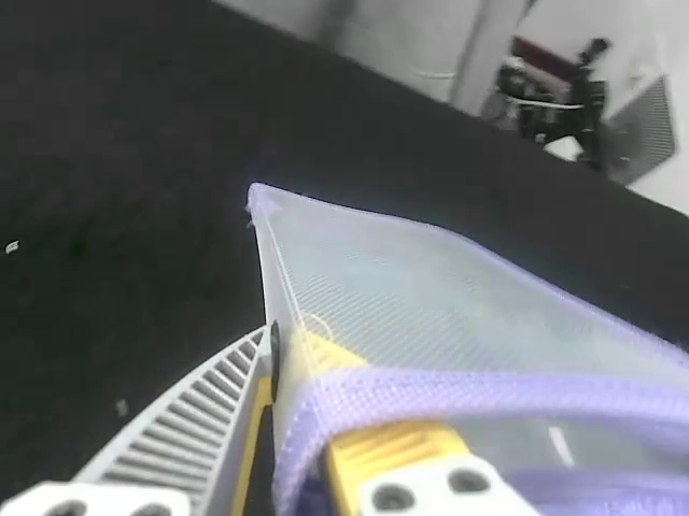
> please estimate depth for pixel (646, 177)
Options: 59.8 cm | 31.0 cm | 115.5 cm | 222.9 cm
115.5 cm
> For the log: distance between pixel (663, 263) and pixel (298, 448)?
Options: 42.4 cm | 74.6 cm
42.4 cm
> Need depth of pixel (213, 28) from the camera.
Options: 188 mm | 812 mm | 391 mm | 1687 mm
391 mm
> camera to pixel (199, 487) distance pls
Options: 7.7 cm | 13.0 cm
7.7 cm
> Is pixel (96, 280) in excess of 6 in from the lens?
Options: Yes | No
Yes
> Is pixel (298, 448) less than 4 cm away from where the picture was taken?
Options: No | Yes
No
